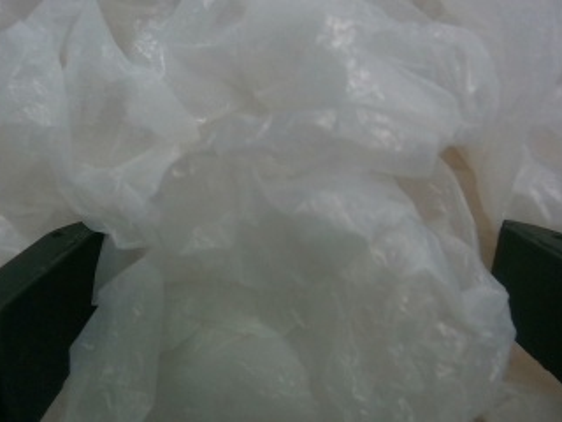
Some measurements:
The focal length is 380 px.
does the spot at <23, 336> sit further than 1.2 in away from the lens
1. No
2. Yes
2

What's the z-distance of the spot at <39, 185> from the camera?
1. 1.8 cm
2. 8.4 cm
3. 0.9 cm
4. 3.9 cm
2

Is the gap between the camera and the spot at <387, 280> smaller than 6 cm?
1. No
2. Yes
1

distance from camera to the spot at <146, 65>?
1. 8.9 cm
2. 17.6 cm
1

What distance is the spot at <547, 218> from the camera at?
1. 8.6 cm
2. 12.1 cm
1

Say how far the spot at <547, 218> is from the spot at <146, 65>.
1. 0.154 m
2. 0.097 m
2

